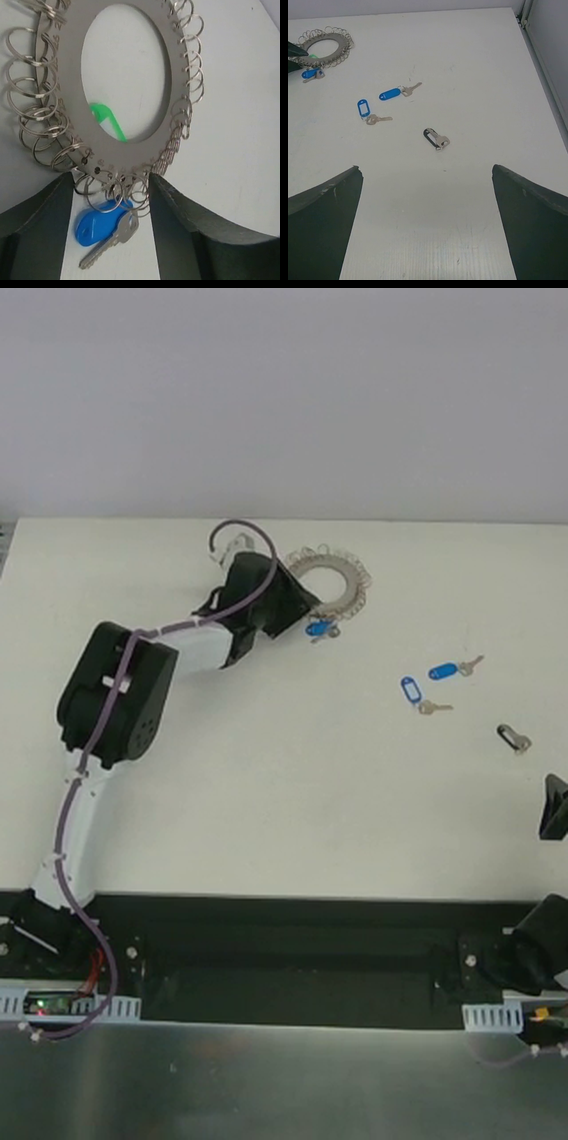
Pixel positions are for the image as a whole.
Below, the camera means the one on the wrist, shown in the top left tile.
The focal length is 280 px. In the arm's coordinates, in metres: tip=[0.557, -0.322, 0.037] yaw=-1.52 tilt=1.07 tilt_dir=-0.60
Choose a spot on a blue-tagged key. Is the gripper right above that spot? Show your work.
Blue-tagged key: pixel (96, 226)
Going straight down, the gripper lands at: (87, 173)
Error right in the image ≈ 0.008 m
Error up in the image ≈ -0.034 m
Image right, in the arm's axes = (cos(yaw), sin(yaw)) = (cos(-1.52), sin(-1.52)) = (0.051, -0.999)
Image up, in the arm's axes = (-sin(yaw), cos(yaw)) = (0.999, 0.051)
Move = error right · image right + error up · image up = 0.008 · (0.051, -0.999) + (-0.034) · (0.999, 0.051) = (-0.034, -0.010) m
Target = tip + move = (0.557, -0.322) + (-0.034, -0.010) = (0.523, -0.332) m
Length of the move = √((-0.034)² + (-0.010)²) = 0.035 m
Lined up (within 0.02 m)? 0.035 ≥ 0.02, so no
